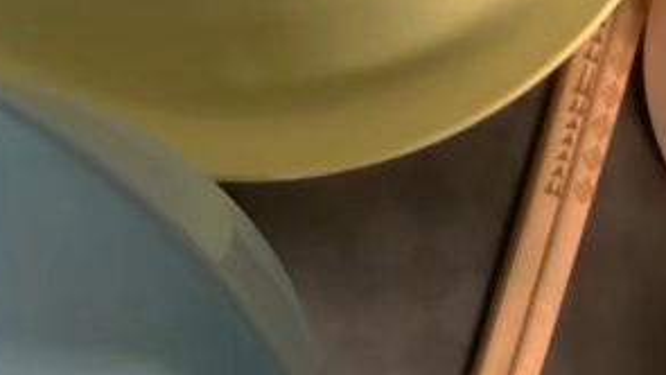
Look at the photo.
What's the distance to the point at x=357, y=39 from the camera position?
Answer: about 6.1 in
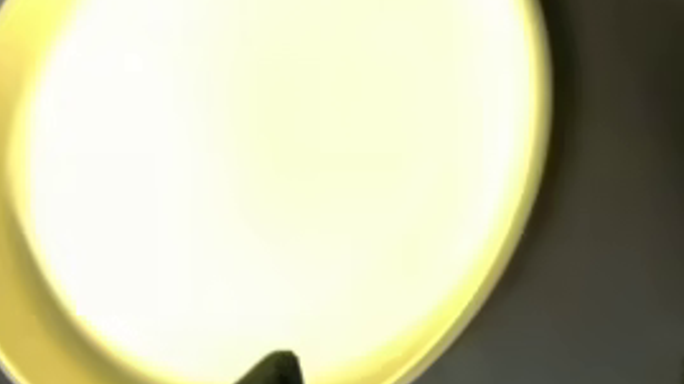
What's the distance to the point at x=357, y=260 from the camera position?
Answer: about 9.3 in
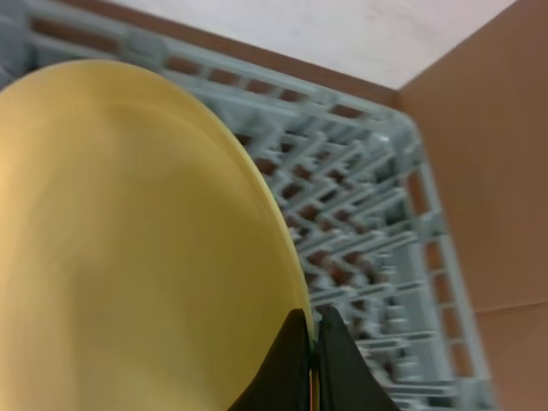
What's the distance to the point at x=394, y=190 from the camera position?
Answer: about 18.3 in
